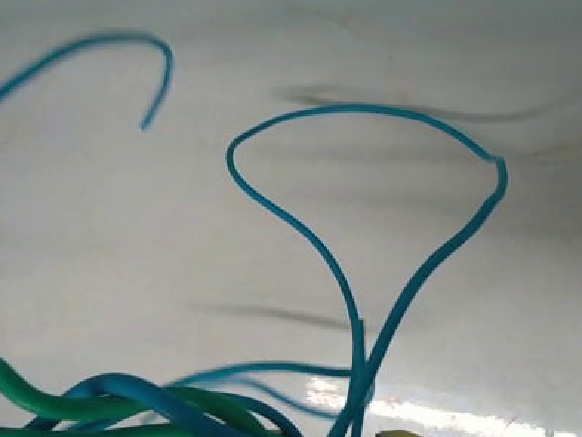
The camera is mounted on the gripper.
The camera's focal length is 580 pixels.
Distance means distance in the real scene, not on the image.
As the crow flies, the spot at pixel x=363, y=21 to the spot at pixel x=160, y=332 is 12 cm.
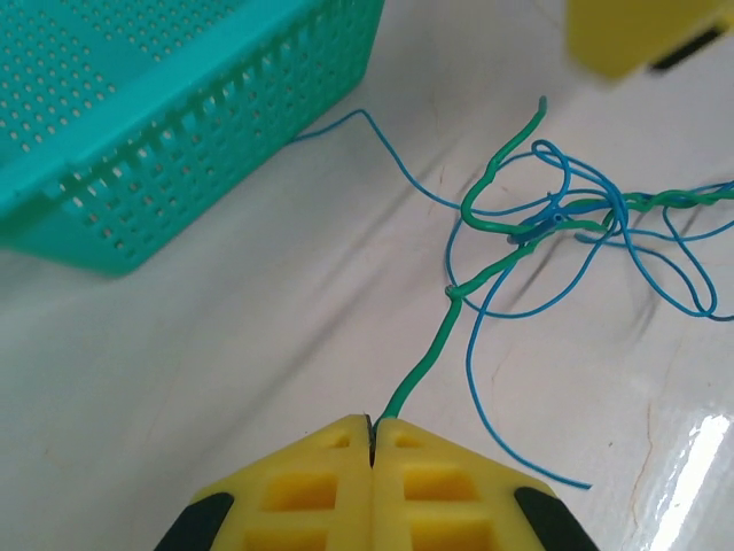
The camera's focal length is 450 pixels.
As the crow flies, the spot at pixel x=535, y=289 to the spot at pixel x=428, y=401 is 7 cm.
